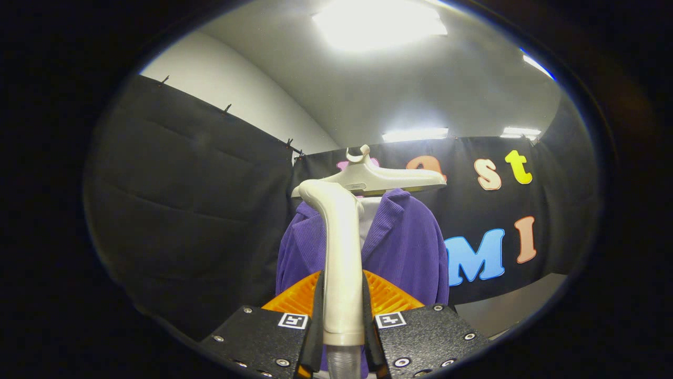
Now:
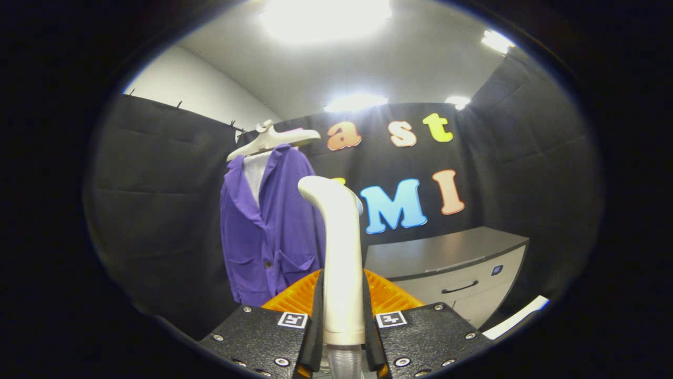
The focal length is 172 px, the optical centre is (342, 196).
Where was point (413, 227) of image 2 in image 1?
[490, 278]
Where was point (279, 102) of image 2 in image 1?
[337, 124]
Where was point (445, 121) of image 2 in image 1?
[524, 159]
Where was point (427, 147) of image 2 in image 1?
[510, 190]
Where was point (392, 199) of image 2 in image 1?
[475, 251]
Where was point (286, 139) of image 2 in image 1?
[397, 182]
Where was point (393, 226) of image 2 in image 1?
[471, 279]
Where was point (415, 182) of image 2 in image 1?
[501, 232]
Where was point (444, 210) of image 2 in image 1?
[518, 259]
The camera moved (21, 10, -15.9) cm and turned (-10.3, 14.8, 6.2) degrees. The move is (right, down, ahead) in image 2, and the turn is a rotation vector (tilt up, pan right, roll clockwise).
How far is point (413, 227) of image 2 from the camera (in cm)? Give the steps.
Same point in image 1: (490, 278)
Lens distortion: too large to triangulate
Depth ≈ 90.9 cm
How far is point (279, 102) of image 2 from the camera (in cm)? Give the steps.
Same point in image 1: (337, 124)
Lens distortion: too large to triangulate
Depth ≈ 270.7 cm
